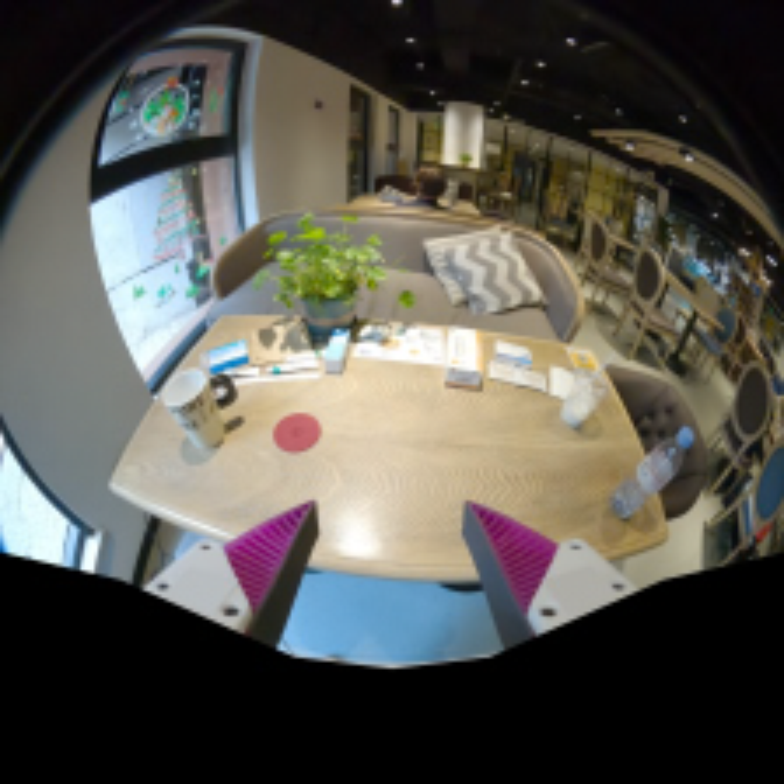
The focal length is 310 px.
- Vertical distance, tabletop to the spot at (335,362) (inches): 1.1
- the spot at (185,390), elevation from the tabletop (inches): 3.8
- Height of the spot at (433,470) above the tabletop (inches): 0.0
